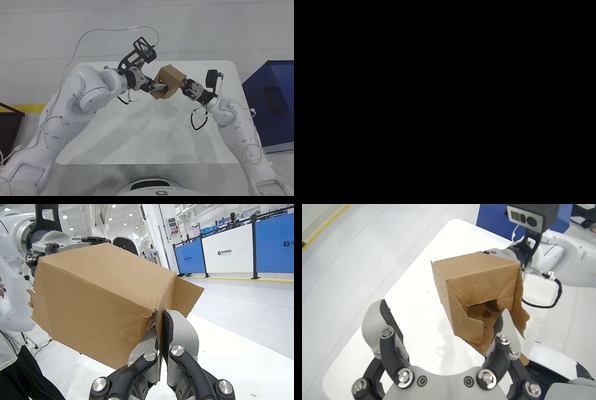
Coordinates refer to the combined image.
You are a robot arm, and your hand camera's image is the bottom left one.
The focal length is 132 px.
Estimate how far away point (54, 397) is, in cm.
81.3
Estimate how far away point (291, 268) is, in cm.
218.8
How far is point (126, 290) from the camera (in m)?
0.088
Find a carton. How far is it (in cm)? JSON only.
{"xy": [95, 295], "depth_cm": 8.6}
